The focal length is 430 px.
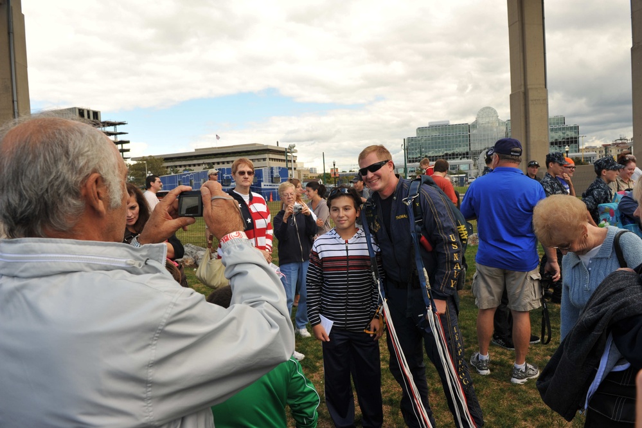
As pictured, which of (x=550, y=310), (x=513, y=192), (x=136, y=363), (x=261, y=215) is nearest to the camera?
(x=136, y=363)

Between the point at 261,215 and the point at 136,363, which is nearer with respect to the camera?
the point at 136,363

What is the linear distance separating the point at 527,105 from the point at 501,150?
15.6 meters

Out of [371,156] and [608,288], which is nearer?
[608,288]

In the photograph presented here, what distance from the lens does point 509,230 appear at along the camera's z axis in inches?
167

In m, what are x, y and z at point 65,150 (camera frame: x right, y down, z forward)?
(-0.66, -0.16, 1.11)

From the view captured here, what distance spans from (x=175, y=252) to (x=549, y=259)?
3958 mm

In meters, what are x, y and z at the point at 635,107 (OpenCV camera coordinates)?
(9.57, -3.24, 13.02)

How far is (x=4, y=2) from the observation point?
12281 mm

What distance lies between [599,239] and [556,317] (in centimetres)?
430

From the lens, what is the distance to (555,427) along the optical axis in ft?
12.1

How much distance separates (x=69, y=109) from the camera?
142 centimetres

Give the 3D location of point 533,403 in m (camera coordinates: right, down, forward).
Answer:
(2.04, 1.81, 4.11)

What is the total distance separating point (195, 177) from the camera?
59.6 meters

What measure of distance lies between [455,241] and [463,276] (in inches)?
12.1

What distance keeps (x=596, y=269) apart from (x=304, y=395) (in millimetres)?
1822

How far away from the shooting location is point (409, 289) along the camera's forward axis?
3.25m

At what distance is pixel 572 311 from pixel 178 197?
2497 mm

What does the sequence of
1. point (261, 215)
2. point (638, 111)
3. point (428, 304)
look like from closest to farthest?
point (428, 304) < point (261, 215) < point (638, 111)

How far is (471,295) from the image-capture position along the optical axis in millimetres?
7402

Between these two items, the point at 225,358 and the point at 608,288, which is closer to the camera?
the point at 225,358

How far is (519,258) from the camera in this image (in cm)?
423

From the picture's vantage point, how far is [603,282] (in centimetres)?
188
